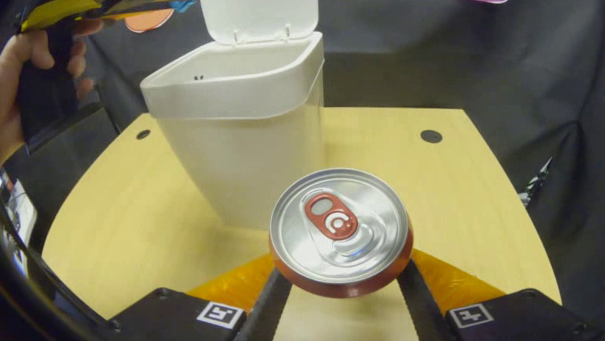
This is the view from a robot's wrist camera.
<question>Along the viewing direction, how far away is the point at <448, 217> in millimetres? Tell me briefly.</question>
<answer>357 millimeters from the camera.</answer>
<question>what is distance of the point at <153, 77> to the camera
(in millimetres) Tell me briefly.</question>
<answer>The depth is 244 millimeters.</answer>
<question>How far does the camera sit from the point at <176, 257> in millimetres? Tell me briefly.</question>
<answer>Approximately 371 millimeters.</answer>
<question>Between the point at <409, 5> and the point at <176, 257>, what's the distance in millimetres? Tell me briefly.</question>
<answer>Around 735 millimeters.</answer>
